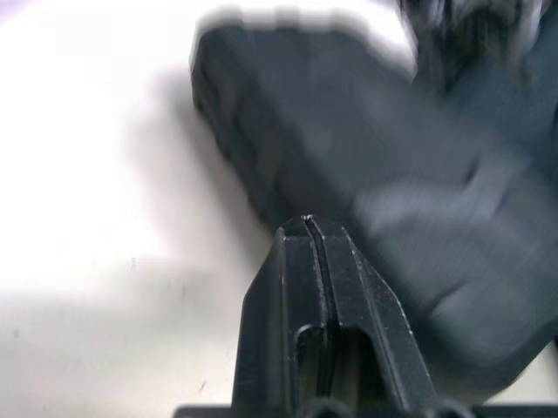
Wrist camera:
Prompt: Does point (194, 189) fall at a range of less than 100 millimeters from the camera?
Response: No

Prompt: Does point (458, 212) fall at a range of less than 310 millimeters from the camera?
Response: Yes

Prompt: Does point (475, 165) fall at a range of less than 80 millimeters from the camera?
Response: No

